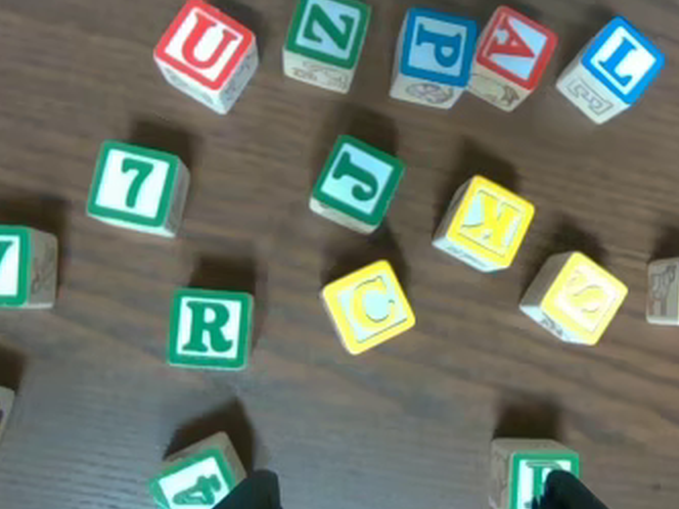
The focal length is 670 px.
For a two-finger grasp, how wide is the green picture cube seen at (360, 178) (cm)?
2.9 centimetres

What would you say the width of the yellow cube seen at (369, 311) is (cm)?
3.0 centimetres

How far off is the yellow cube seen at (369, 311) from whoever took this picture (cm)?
26.7 centimetres

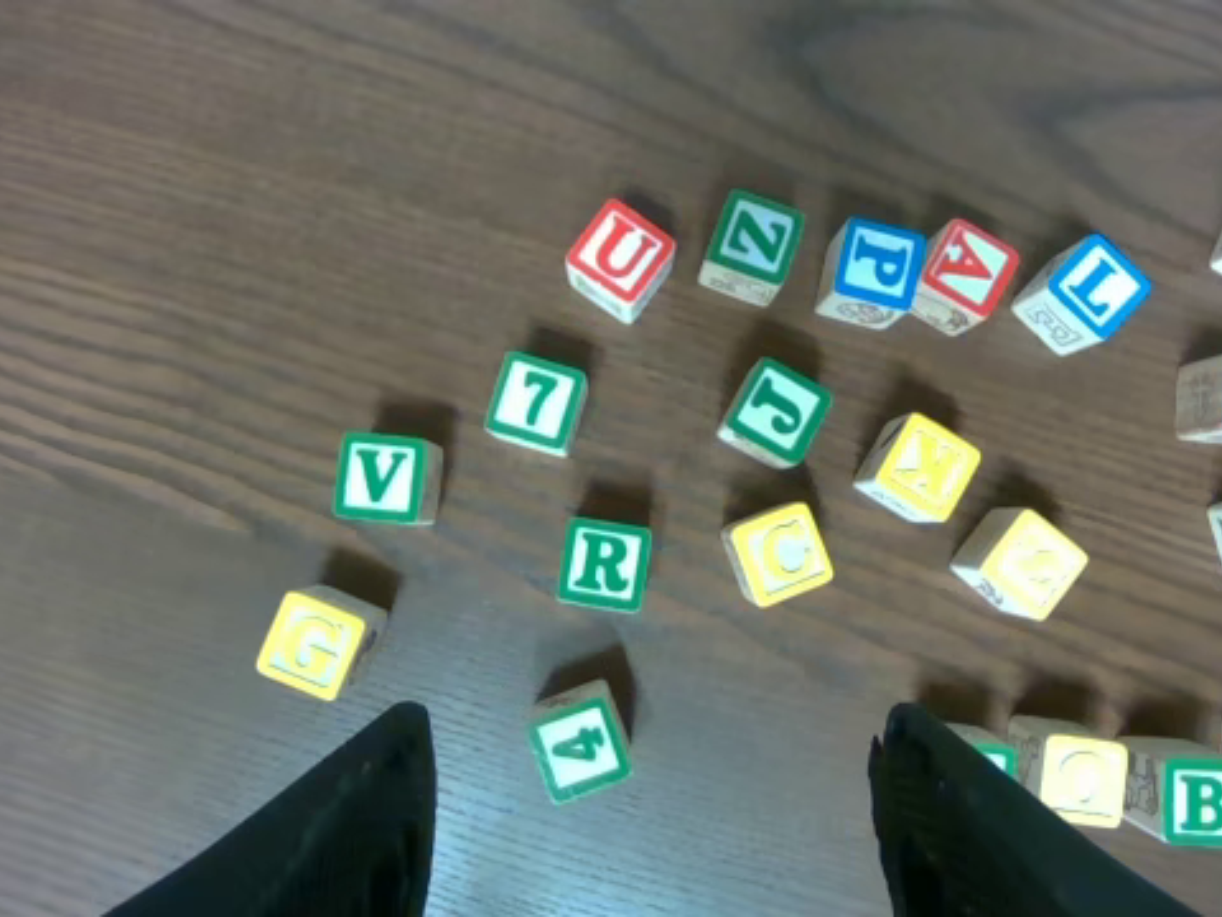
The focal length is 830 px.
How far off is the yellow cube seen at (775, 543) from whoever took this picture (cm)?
29.3 centimetres

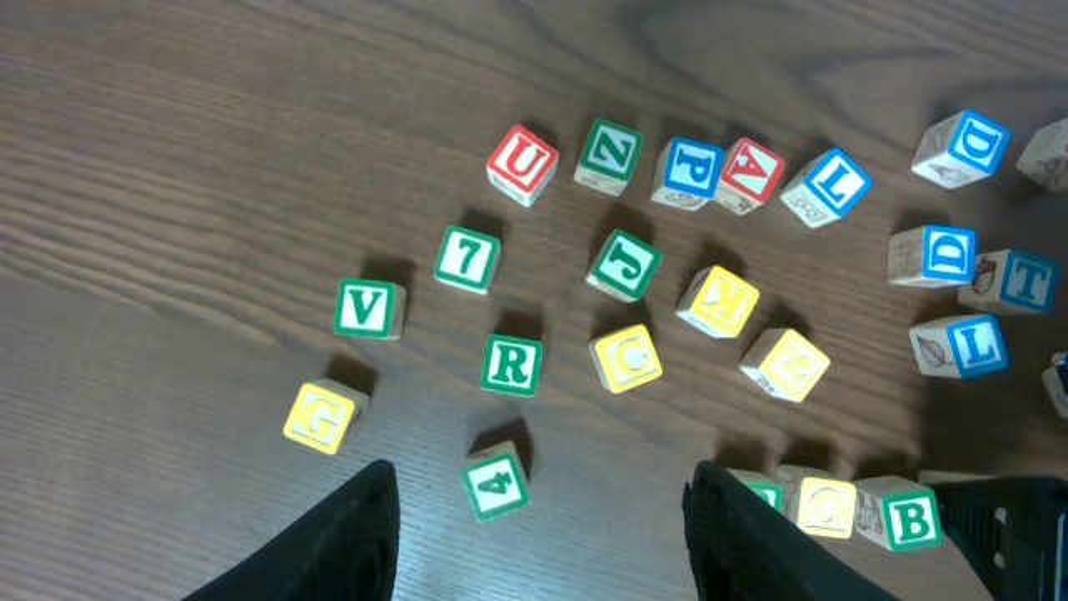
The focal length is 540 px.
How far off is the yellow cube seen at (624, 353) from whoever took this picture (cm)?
29.2 centimetres

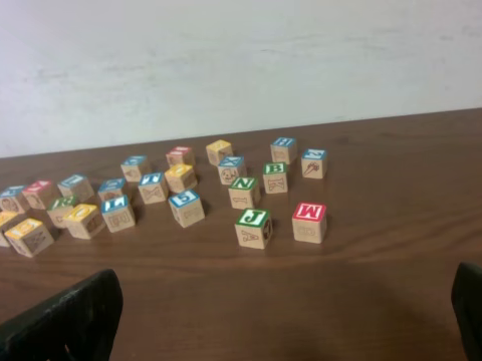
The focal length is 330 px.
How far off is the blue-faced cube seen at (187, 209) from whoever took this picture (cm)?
38.0 centimetres

